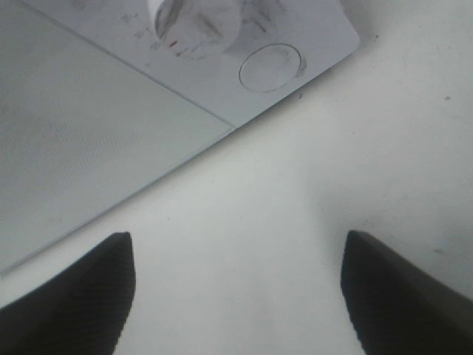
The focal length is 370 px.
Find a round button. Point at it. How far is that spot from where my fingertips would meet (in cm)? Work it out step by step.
Where the fingertips would meet: pixel (236, 259), depth ≈ 12.0 cm
Round button: pixel (271, 66), depth ≈ 20.5 cm
Forward = object depth - fingertip depth = 20.5 - 12.0 = 8.5 cm
Right of the fingertips ≈ 1.9 cm
Down from the fingertips ≈ -8.5 cm
Straight-line distance = √(forward² + right² + down²) = √(8.5² + 1.9² + (-8.5)²) = 12.2 cm
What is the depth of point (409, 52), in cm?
21.0
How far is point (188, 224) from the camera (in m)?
0.271
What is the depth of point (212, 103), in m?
0.219
